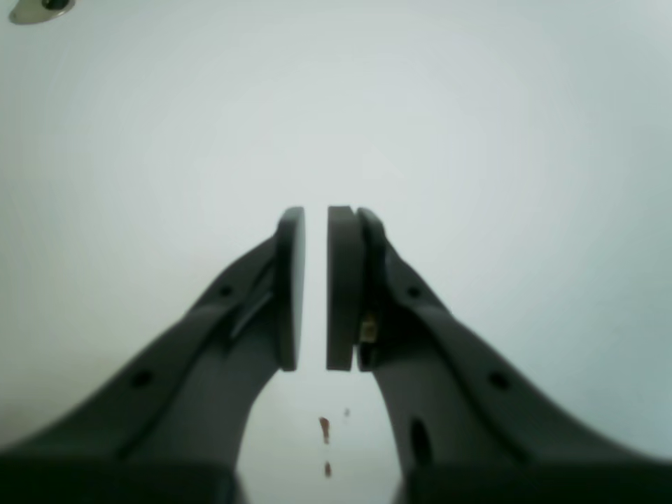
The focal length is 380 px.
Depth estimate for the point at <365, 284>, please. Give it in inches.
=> Maybe 3.8 inches.
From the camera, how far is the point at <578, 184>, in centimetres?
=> Somewhere near 21.9 centimetres.
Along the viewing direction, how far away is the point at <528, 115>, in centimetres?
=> It's about 25.3 centimetres away.
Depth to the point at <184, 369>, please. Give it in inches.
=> Around 2.5 inches.
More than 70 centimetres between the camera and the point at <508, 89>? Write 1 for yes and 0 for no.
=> 0
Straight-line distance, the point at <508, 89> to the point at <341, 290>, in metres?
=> 0.243 metres
